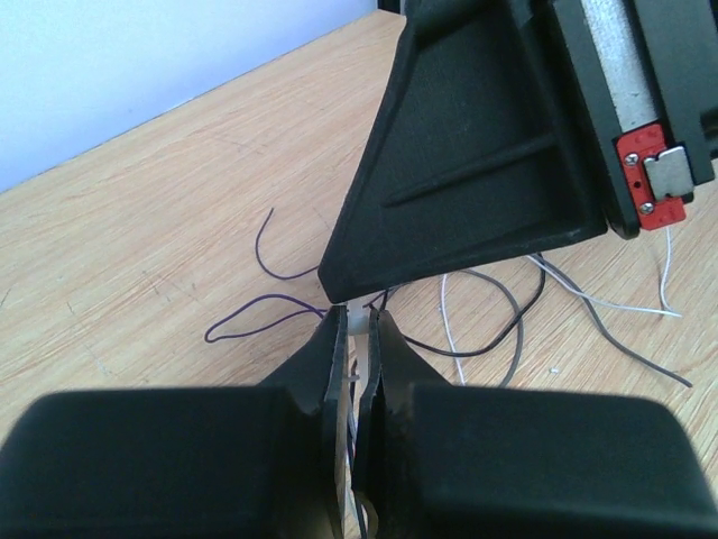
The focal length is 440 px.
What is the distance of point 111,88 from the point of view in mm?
521

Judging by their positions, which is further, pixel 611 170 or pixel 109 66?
pixel 109 66

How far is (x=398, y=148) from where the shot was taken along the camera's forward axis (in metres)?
0.118

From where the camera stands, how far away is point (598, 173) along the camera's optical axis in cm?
9.1

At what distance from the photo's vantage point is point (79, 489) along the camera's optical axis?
0.030m

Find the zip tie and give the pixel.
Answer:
(357, 323)

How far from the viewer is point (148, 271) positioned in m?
0.363

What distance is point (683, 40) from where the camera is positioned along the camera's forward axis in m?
0.076

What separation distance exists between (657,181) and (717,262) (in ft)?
1.031

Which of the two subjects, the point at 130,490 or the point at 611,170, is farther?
the point at 611,170

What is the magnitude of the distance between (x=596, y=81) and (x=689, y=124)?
0.71 inches

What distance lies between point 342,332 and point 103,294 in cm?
30.9

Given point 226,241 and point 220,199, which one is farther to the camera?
point 220,199

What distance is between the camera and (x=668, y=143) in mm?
83

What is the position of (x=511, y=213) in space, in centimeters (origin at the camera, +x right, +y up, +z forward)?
(3.9, 1.4, 11.1)

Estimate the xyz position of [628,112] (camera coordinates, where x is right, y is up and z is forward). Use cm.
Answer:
(5.1, 3.0, 8.3)

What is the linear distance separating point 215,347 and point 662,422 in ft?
1.001

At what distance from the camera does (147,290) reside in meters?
0.350
